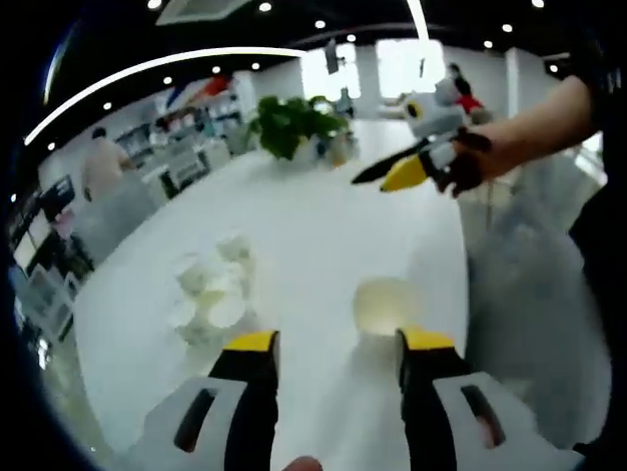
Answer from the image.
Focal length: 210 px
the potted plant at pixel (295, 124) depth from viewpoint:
0.66 meters
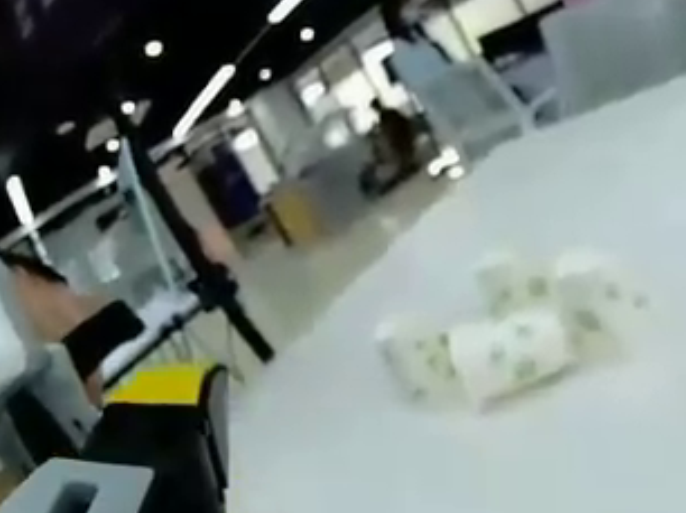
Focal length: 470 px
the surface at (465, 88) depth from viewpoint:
2.04 meters
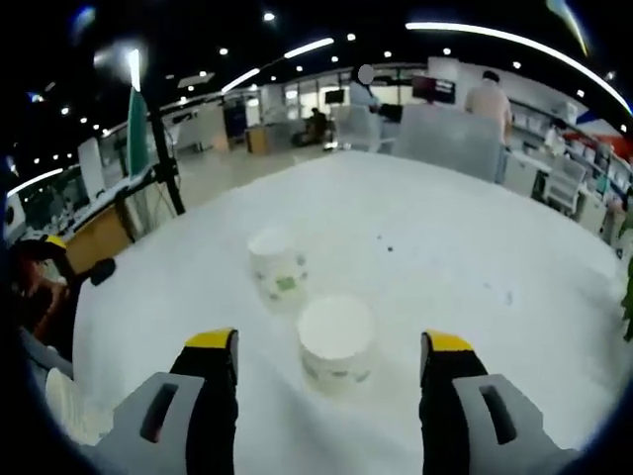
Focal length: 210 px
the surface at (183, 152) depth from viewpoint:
4.30 meters
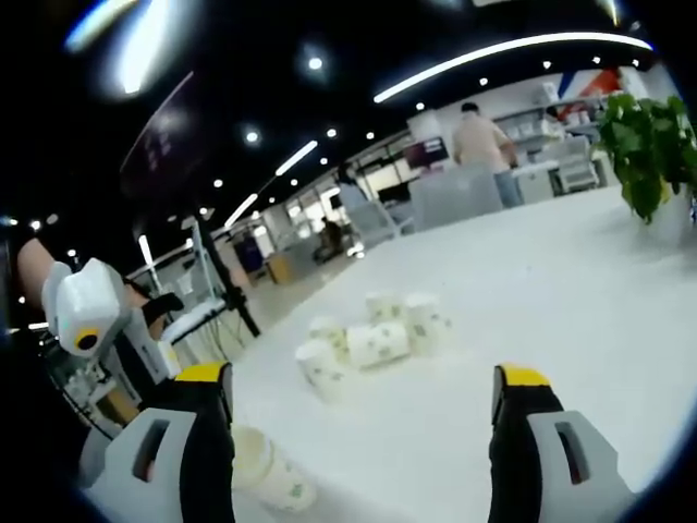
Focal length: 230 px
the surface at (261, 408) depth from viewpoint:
0.31 meters
